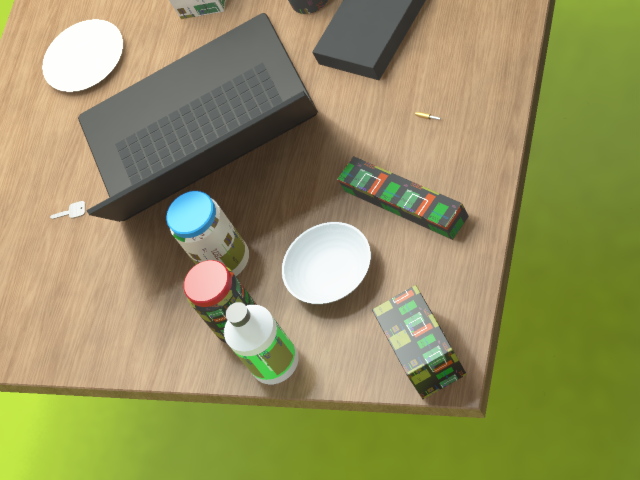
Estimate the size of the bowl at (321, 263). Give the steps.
Physical span ≈ 12.5 cm
Edge pixels: (283, 263), (369, 263)
Span in the image = 369 − 283 = 86 px
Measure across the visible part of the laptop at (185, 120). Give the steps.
Physical span ≈ 34.2 cm
Edge pixels: (98, 169), (291, 62)
Span in the image = √((291 − 98)² + (169 − 62)²) = 221 px
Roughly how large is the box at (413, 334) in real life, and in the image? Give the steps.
Physical span ≈ 13.6 cm
Edge pixels: (393, 297), (443, 387)
Span in the image = √((443 − 393)² + (387 − 297)²) = 103 px
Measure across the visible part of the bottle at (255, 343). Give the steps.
Physical span ≈ 6.8 cm
Edge pixels: (239, 356), (279, 326)
Span in the image = √((279 − 239)² + (356 − 326)²) = 50 px
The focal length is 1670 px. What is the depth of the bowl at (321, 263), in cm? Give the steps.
Distance = focal length × physical span ÷ span in the image = 1670 × 12.5 ÷ 86 = 242.7 cm
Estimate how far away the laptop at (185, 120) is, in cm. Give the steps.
Distance = focal length × physical span ÷ span in the image = 1670 × 34.2 ÷ 221 = 258.4 cm
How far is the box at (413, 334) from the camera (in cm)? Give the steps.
Distance = focal length × physical span ÷ span in the image = 1670 × 13.6 ÷ 103 = 220.5 cm
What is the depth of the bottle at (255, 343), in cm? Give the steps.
Distance = focal length × physical span ÷ span in the image = 1670 × 6.8 ÷ 50 = 227.1 cm
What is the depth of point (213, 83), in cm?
259.9
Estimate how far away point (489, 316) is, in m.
2.240
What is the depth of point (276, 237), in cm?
242.3
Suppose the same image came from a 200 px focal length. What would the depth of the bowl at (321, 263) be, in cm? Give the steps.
Distance = focal length × physical span ÷ span in the image = 200 × 12.5 ÷ 86 = 29.1 cm
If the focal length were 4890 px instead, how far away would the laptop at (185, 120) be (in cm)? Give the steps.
Distance = focal length × physical span ÷ span in the image = 4890 × 34.2 ÷ 221 = 756.7 cm
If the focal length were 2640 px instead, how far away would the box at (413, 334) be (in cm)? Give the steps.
Distance = focal length × physical span ÷ span in the image = 2640 × 13.6 ÷ 103 = 348.6 cm
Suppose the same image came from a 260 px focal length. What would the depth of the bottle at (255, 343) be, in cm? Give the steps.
Distance = focal length × physical span ÷ span in the image = 260 × 6.8 ÷ 50 = 35.4 cm
